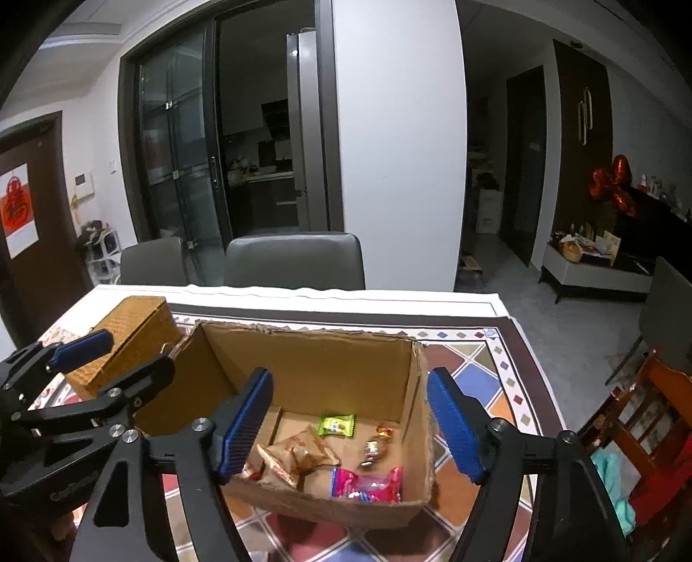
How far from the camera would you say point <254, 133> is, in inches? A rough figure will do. Approximately 118 inches
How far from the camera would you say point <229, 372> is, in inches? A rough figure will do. Approximately 12 inches
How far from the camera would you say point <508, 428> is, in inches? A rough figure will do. Approximately 3 inches
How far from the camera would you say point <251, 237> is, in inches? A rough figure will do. Approximately 26 inches
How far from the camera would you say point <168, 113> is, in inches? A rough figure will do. Approximately 43 inches
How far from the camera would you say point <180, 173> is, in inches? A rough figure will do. Approximately 52 inches
